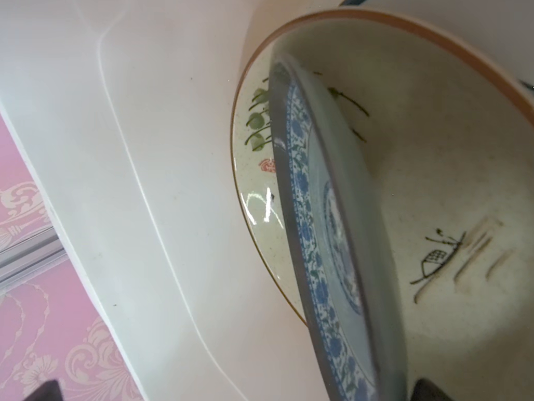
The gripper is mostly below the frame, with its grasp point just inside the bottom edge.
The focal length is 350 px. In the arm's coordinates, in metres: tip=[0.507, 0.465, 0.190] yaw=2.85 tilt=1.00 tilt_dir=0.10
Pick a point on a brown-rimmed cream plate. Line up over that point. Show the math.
Brown-rimmed cream plate: at (489, 247)
Spot straight below the gripper: (448, 221)
Offset right in the image ≈ 0.016 m
Offset up in the image ≈ 0.002 m
Image right, in the arm's axes = (cos(yaw), sin(yaw)) = (cos(2.85), sin(2.85)) = (-0.958, 0.287)
Image up, in the arm's axes = (-sin(yaw), cos(yaw)) = (-0.287, -0.958)
Move = offset right * image right + offset up * image up = 0.016 * (-0.958, 0.287) + 0.002 * (-0.287, -0.958) = (-0.016, 0.003) m
Target = tip + move = (0.507, 0.465) + (-0.016, 0.003) = (0.491, 0.468) m
Length of the move = sqrt((-0.016)^2 + 0.003^2) = 0.016 m
Lined up before the move (within 0.02 m)? 0.016 < 0.02, so yes
